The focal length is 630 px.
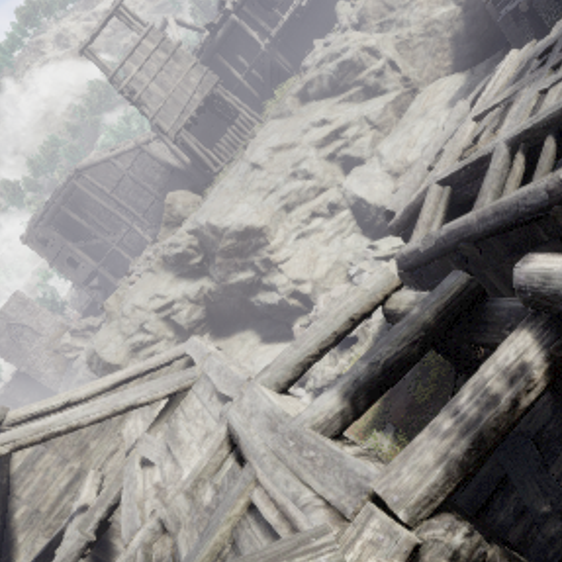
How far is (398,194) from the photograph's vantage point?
1672 cm

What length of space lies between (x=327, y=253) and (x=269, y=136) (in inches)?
243

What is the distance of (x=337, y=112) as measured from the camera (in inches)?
1059

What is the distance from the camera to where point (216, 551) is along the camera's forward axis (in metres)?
5.95

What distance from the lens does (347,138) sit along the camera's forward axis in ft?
84.8

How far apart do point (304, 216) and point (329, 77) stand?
6.48m

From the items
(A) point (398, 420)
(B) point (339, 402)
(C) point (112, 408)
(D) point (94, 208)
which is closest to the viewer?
(B) point (339, 402)

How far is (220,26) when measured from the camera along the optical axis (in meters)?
38.8

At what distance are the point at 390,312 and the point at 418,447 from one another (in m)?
4.51

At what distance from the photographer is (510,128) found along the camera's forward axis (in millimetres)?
12582

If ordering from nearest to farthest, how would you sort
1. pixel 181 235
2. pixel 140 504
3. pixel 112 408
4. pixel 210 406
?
pixel 140 504 < pixel 210 406 < pixel 112 408 < pixel 181 235

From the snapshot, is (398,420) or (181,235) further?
(181,235)

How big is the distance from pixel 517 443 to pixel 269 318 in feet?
59.9

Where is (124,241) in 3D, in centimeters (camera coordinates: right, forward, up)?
(-1268, 5436, 281)

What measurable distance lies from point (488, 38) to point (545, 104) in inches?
725

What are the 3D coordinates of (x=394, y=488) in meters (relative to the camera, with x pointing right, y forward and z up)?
(0.76, 3.95, -1.38)

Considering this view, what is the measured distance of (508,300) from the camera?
20.3 feet

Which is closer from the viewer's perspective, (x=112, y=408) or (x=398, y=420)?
(x=112, y=408)

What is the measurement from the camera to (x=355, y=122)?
1024 inches

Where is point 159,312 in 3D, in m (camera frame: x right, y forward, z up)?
(-4.98, 26.93, -1.48)

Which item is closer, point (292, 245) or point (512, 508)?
point (512, 508)

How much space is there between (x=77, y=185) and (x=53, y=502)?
125 feet

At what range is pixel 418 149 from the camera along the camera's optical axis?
23182 mm
